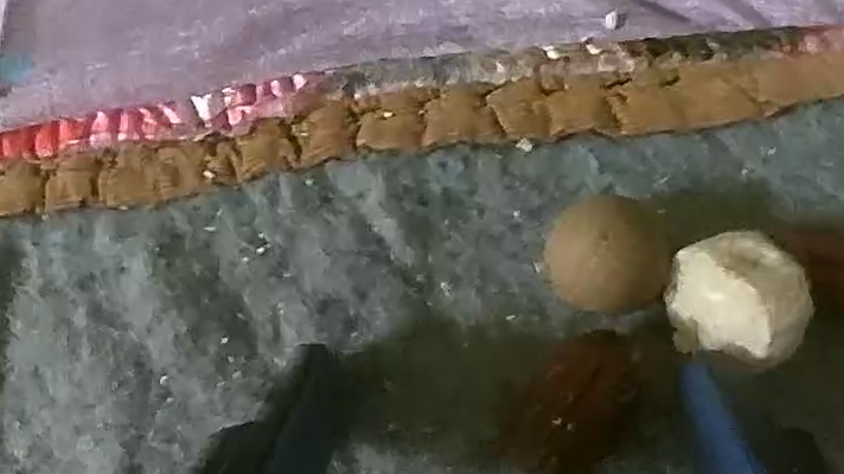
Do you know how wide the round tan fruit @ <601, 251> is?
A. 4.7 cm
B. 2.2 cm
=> B
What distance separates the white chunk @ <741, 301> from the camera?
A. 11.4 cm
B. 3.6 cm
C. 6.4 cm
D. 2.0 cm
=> A
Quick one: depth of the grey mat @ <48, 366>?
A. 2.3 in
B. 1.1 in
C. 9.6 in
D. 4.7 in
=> D
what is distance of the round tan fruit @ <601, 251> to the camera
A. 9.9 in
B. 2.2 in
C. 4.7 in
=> C
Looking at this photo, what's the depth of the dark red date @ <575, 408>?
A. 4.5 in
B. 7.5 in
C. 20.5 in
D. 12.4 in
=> A
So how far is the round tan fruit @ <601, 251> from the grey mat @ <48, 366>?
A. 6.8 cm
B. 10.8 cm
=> B
